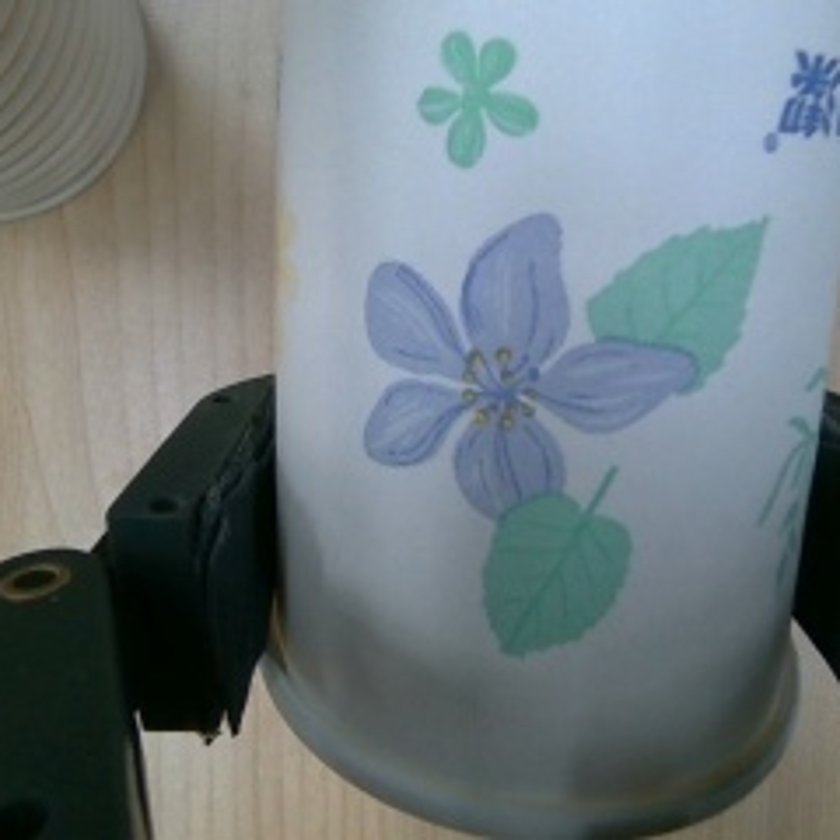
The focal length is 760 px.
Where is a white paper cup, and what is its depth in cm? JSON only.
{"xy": [540, 404], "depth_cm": 5.2}
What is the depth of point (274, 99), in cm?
16.8
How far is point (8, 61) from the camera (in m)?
0.120
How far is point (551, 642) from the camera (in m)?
0.057
